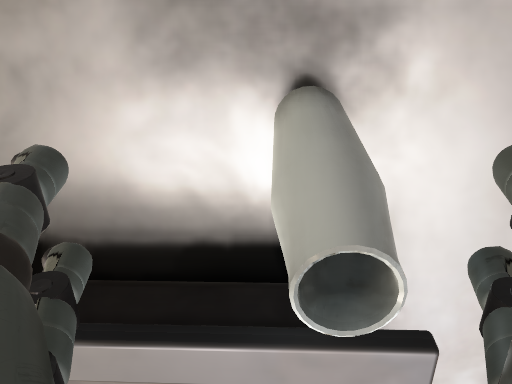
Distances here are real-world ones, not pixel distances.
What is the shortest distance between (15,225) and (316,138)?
8.7 centimetres

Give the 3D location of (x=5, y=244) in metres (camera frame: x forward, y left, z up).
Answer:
(0.079, 0.049, -0.010)

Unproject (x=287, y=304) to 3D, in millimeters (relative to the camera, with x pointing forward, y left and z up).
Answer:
(222, -17, -61)

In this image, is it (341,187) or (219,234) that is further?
(219,234)

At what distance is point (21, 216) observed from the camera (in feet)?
0.301

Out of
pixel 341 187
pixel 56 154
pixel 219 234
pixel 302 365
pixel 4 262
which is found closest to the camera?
pixel 4 262

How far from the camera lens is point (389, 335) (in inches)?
7.13

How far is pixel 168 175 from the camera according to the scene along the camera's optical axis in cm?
22.6

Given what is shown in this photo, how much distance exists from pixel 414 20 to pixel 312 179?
12.0cm

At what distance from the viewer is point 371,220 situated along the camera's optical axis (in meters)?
0.096

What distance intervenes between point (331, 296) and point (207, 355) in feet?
0.313

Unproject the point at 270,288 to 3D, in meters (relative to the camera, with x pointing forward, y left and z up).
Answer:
(0.235, -0.008, -0.056)

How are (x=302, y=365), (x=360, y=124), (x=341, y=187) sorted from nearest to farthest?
1. (x=341, y=187)
2. (x=302, y=365)
3. (x=360, y=124)

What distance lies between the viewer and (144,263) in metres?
0.254

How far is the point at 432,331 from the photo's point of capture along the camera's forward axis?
0.876ft

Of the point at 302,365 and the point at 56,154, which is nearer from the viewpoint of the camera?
the point at 56,154

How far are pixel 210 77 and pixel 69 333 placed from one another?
0.438ft

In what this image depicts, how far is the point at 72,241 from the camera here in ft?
0.820

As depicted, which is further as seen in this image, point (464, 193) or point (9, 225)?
point (464, 193)

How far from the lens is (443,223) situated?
0.758ft

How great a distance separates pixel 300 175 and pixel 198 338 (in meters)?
0.104

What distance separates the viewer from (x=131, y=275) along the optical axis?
25.9cm

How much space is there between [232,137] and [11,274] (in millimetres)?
153
